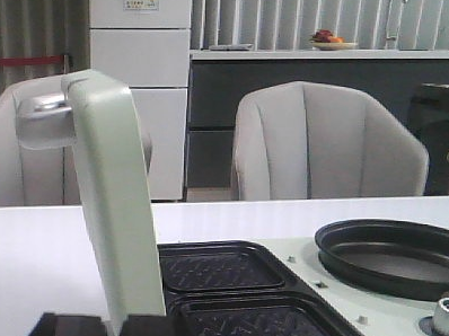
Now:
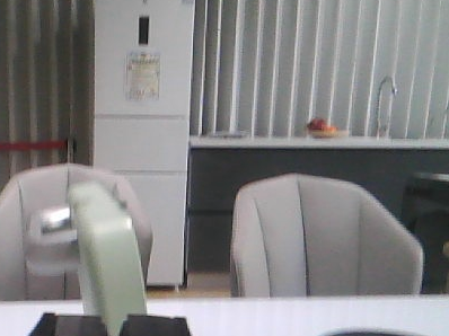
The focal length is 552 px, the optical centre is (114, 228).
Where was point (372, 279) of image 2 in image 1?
[375, 185]
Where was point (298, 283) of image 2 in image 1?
[299, 189]
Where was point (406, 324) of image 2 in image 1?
[409, 221]
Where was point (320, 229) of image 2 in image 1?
[325, 135]
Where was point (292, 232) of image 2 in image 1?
[295, 139]
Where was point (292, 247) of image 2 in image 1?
[295, 154]
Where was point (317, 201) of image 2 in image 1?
[322, 106]
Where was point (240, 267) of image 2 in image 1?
[242, 174]
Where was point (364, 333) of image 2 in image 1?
[369, 221]
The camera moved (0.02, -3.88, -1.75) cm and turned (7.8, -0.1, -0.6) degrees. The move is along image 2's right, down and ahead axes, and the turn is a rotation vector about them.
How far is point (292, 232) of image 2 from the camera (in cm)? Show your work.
Same point in image 1: (295, 139)
Lens distortion: small
Without the rotation = (295, 139) rotated by (-7.8, 0.1, 0.6) degrees = (294, 217)
Shift in y = 217 − 232 = -15 px
Pixels from centre = 217 − 228 = -11 px
Depth = (focal length × move down − pixels from centre × move ahead) ÷ shift = (552 × (-3.88) − (-11) × (-1.75)) ÷ (-15) = (-2141.76 − 19.25) ÷ (-15) = -2161.01 ÷ (-15) = 144.1 cm
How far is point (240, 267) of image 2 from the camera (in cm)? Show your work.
Same point in image 1: (242, 174)
Lens distortion: small
Without the rotation = (242, 174) rotated by (-7.8, 0.1, 0.6) degrees = (243, 251)
Shift in y = 251 − 267 = -16 px
Pixels from centre = 251 − 228 = 23 px
Depth = (focal length × move down − pixels from centre × move ahead) ÷ shift = (552 × (-3.88) − 23 × (-1.75)) ÷ (-16) = (-2141.76 − (-40.25)) ÷ (-16) = -2101.51 ÷ (-16) = 131.3 cm
